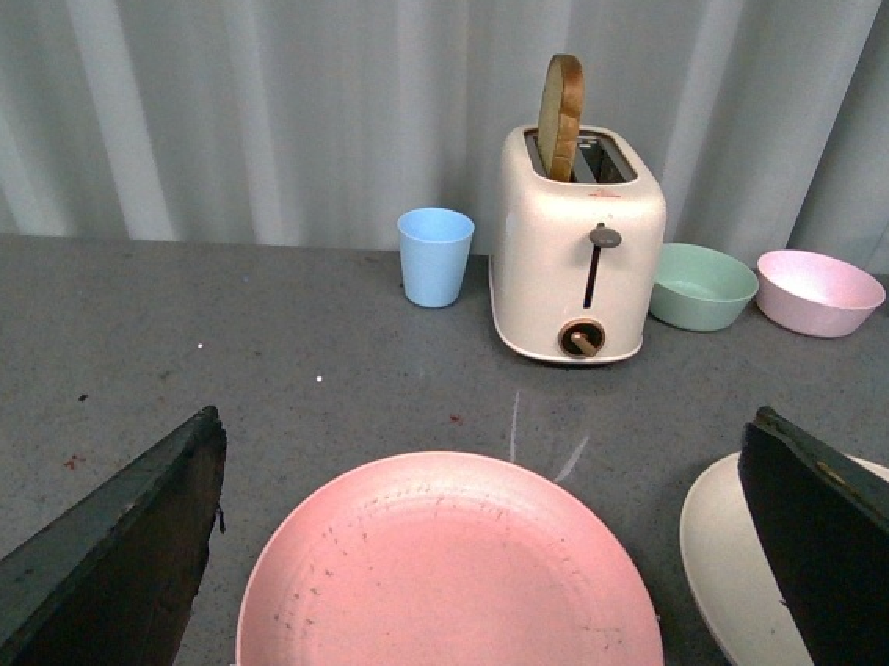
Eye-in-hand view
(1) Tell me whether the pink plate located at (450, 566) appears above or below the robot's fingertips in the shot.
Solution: below
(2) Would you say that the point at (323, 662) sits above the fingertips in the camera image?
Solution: no
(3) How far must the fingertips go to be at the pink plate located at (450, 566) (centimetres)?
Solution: 33.2
